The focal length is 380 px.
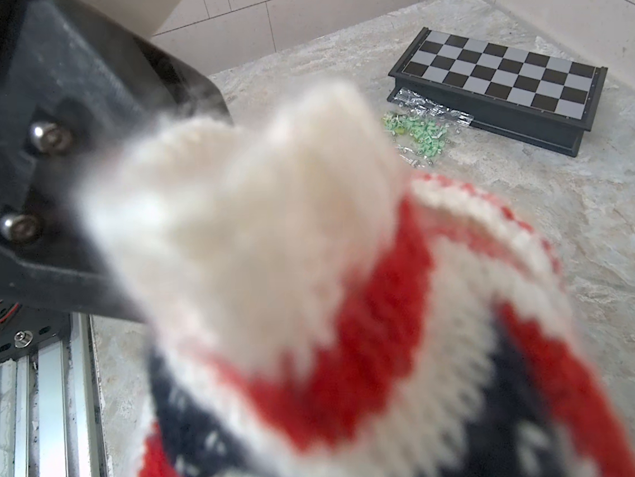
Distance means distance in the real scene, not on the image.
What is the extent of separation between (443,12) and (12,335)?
0.73 metres

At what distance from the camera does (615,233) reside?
373 millimetres

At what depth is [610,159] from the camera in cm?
42.7

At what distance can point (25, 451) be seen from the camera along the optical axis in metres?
0.32

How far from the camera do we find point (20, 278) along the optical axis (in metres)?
0.09

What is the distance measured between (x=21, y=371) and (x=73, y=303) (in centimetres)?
36.4

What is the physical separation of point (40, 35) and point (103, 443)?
341 mm

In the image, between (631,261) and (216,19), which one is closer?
(631,261)

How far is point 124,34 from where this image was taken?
8.8 cm

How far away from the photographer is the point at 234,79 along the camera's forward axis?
0.59m

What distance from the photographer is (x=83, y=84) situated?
0.255 ft

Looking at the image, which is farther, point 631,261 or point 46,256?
point 631,261

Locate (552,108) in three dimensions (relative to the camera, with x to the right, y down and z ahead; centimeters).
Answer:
(27.8, -14.2, 42.9)

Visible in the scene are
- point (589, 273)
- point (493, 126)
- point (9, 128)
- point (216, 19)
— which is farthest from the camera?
point (216, 19)

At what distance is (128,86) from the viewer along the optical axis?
7.8 centimetres

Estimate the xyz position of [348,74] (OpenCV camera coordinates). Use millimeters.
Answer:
(47, -232, 571)

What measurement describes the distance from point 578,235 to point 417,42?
1.074 feet
